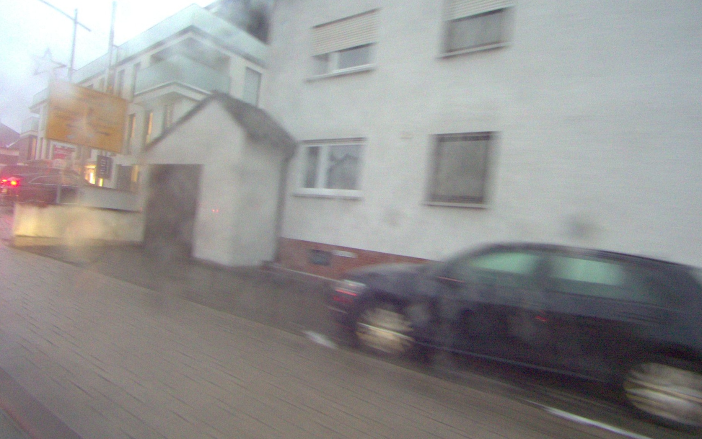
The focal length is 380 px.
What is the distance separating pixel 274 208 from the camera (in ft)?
31.1

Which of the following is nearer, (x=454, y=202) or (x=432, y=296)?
(x=432, y=296)

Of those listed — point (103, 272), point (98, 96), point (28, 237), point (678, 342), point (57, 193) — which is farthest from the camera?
point (57, 193)

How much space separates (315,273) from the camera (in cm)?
886

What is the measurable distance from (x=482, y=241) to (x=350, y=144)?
369 centimetres

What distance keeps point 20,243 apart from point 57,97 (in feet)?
11.7

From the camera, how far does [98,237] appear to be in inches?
384

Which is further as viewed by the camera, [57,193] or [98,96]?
[57,193]

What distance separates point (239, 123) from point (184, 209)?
282 centimetres

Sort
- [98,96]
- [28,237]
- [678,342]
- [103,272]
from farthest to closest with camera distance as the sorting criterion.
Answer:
[98,96], [28,237], [103,272], [678,342]

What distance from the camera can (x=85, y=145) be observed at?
390 inches

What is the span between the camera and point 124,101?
34.7 feet

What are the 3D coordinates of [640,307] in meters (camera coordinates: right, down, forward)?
(2.62, 0.77, 3.42)

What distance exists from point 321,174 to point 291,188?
94cm

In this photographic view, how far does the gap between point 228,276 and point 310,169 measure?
11.0 ft

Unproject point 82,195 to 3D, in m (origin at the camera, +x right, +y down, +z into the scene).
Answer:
(-11.71, -1.01, 16.38)

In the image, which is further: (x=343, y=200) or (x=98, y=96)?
(x=98, y=96)

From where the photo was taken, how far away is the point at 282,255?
31.1 feet

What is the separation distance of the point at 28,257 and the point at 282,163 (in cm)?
550

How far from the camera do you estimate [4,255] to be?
7.24 m

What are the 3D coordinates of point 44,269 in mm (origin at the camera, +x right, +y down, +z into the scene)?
(-5304, 837, 6459)

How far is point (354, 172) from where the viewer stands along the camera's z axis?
29.1 ft

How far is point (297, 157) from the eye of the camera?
951cm
